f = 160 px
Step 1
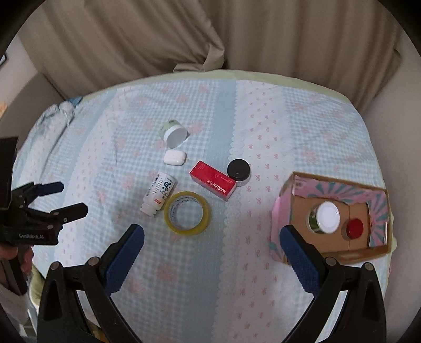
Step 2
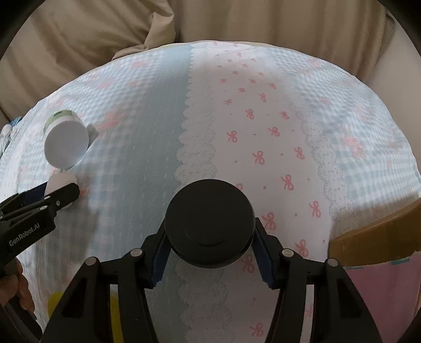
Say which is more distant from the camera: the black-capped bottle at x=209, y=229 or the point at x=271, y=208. point at x=271, y=208
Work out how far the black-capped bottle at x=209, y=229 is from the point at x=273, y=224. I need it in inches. 2.6
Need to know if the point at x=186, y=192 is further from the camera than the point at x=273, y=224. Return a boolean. False
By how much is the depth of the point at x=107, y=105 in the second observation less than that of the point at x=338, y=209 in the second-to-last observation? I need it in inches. 4.1
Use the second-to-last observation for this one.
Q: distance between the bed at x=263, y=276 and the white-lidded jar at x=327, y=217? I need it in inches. 7.3
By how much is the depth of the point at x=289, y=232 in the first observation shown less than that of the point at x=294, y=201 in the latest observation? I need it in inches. 1.4
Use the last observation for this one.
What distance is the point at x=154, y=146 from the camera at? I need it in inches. 6.3
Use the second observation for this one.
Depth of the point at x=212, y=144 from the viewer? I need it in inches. 6.3
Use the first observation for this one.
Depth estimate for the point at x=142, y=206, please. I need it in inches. 13.8
